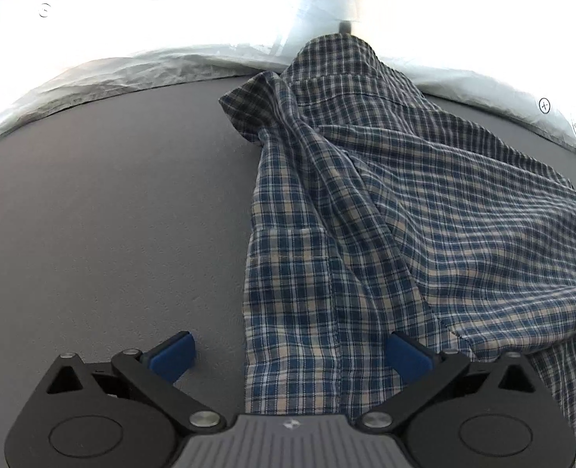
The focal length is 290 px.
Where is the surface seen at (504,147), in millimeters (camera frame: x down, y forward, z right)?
(-97, 234, 224)

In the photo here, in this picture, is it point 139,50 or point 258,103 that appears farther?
point 139,50

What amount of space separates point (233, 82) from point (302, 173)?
224 mm

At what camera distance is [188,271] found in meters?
0.174

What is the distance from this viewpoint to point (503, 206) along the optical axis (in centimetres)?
19.0

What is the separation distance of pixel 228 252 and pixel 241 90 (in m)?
0.131

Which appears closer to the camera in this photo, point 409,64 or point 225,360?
point 225,360

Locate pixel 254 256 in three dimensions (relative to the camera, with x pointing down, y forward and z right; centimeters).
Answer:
(1.2, 15.0, -1.7)

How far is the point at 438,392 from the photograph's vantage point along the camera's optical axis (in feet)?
0.208

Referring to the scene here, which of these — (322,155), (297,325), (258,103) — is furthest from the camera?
(258,103)

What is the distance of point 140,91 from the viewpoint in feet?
1.082

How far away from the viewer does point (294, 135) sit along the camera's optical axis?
0.623 ft

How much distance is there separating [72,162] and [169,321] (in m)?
0.233

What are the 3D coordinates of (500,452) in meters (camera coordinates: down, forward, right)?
(0.043, 0.034, 0.044)

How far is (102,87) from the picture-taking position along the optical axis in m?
0.330

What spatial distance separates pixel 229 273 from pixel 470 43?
15.09 inches

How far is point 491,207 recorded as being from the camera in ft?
0.626

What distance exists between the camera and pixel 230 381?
13.6 cm

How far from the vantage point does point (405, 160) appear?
0.662 ft

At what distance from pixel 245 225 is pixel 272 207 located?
0.118 ft

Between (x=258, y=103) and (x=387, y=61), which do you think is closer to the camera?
(x=258, y=103)

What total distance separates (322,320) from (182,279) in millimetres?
90

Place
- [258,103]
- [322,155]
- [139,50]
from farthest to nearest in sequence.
[139,50], [258,103], [322,155]
